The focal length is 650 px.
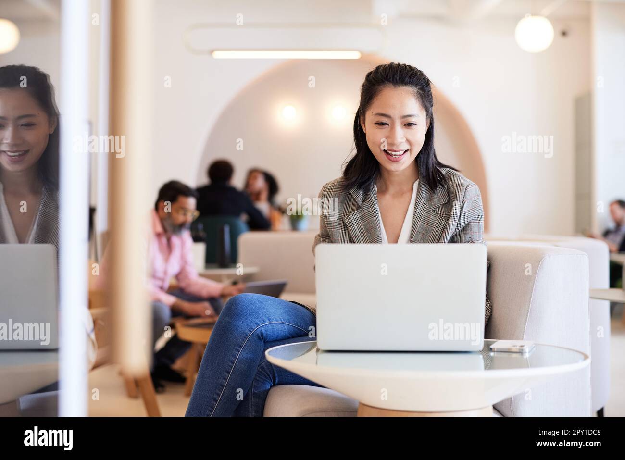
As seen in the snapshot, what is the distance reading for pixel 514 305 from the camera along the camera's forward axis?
1.75m

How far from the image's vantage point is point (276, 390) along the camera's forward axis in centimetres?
175

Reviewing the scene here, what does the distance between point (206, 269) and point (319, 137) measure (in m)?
4.19

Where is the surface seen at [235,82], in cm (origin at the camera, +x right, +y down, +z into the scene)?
(-83, -159, 699)

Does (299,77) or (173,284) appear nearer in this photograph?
(173,284)

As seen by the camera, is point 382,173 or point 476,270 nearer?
point 476,270

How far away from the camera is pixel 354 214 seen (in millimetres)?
1896

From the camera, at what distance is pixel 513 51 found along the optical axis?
7363mm

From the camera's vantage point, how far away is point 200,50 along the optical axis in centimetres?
680

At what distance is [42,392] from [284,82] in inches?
284

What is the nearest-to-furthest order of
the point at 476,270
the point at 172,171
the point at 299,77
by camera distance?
1. the point at 476,270
2. the point at 172,171
3. the point at 299,77

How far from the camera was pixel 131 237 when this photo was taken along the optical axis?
67 centimetres

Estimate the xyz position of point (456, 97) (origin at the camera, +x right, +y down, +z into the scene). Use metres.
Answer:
(1.63, -1.49, 7.27)

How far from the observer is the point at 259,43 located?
6.80 meters

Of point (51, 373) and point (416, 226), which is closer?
point (51, 373)

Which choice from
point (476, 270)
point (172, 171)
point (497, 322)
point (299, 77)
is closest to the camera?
point (476, 270)

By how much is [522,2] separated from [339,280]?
22.3 feet

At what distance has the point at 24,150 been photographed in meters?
1.60

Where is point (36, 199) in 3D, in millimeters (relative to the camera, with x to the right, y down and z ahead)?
(-665, -74, 1557)

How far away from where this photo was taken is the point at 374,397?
1.30 m

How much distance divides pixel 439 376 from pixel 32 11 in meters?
1.09

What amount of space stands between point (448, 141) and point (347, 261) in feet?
21.9

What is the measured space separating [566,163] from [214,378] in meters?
6.79
